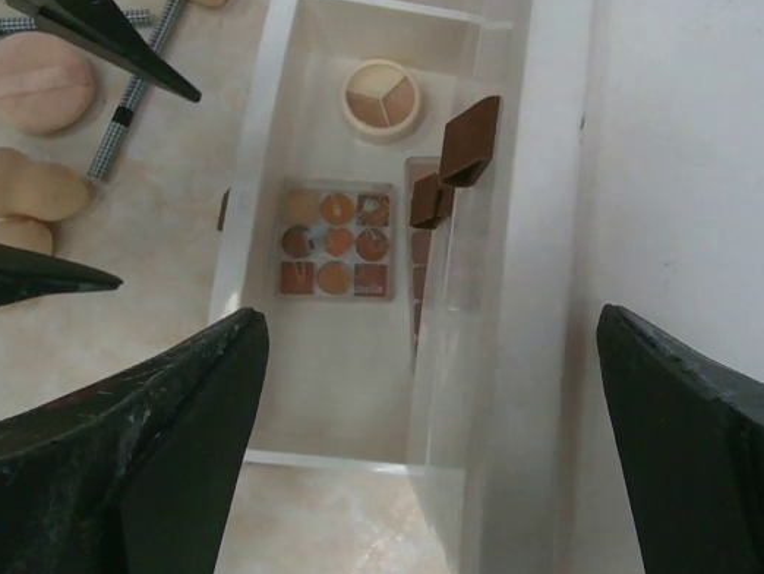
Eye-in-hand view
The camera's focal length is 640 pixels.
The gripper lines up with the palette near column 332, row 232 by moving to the left.
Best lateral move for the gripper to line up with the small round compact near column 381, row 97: left.
